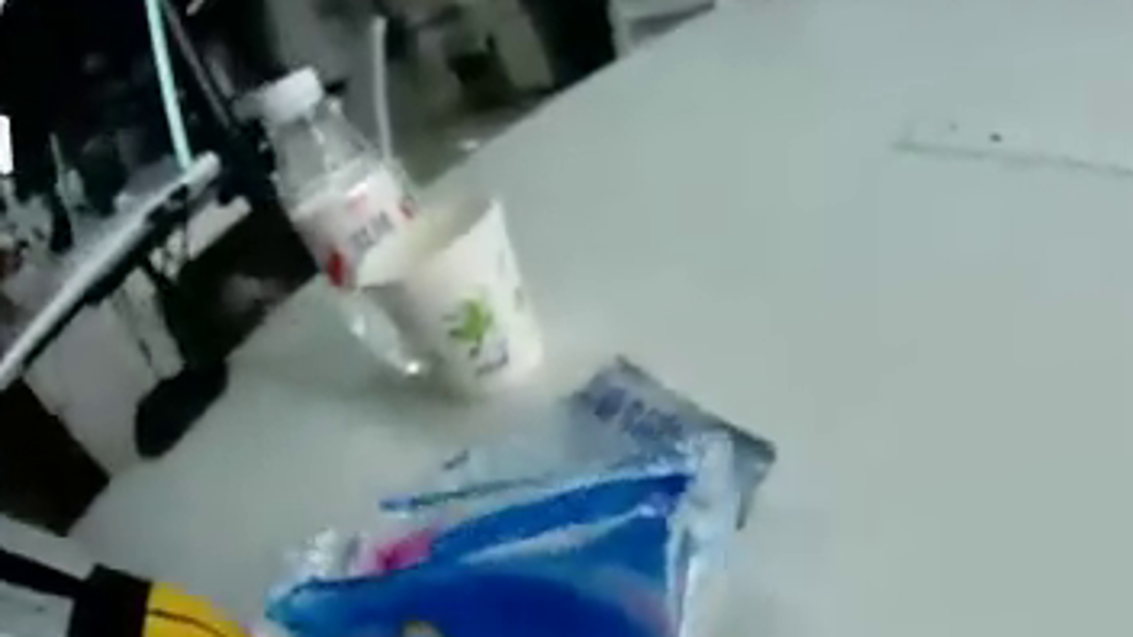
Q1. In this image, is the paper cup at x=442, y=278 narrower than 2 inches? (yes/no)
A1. no

